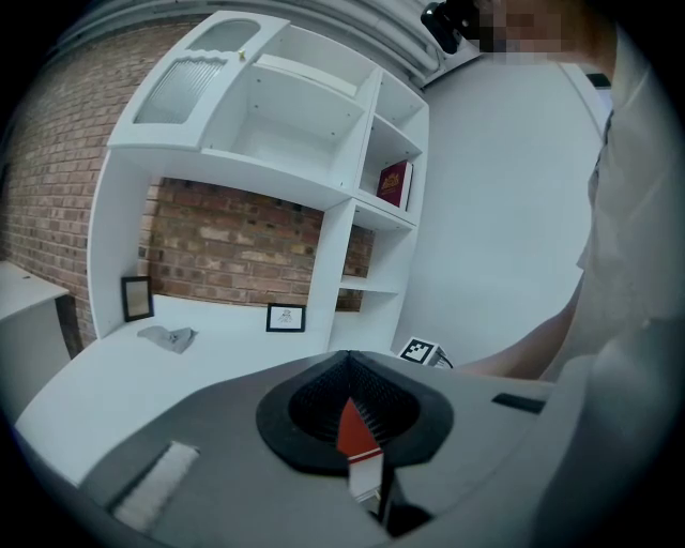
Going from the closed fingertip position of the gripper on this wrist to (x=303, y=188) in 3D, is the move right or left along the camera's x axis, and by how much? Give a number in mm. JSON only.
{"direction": "left", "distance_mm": 131}

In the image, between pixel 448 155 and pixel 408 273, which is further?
pixel 448 155

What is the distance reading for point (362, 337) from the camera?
2.219 feet

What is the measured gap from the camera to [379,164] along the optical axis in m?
0.696

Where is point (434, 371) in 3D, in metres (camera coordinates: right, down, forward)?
(0.047, 0.053, 0.073)

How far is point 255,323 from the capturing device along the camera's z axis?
55.5cm

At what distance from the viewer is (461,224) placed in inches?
28.72

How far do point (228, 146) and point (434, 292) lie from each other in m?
1.134

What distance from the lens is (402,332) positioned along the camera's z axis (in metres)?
0.973

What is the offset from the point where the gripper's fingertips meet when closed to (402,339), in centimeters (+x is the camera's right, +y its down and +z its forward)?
(35.9, 37.5, 85.3)

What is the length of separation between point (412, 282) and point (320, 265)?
25.34 inches

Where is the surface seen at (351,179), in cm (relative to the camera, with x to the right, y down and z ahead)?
(1.7, -27.2, 42.8)

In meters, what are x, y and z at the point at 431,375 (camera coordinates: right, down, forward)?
(0.044, 0.052, 0.069)

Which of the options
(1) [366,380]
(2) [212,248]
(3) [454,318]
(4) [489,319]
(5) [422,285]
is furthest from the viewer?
(5) [422,285]

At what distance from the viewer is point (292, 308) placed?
629 mm

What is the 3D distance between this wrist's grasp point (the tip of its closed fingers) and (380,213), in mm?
458

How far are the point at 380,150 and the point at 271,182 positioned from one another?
1.609ft

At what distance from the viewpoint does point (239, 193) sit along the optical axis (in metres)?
0.533

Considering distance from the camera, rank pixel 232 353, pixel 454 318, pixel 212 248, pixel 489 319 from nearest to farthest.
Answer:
1. pixel 232 353
2. pixel 212 248
3. pixel 489 319
4. pixel 454 318

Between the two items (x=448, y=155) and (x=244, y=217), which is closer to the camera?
(x=244, y=217)

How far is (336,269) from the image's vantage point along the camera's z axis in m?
0.463

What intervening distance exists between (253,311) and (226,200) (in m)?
0.448

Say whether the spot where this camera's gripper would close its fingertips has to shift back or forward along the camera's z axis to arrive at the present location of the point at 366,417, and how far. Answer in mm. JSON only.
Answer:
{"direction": "back", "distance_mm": 27}

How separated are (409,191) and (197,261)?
89.2cm

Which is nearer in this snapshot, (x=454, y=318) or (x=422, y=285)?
(x=454, y=318)

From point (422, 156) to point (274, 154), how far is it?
58.7 centimetres

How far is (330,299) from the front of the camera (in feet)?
1.546
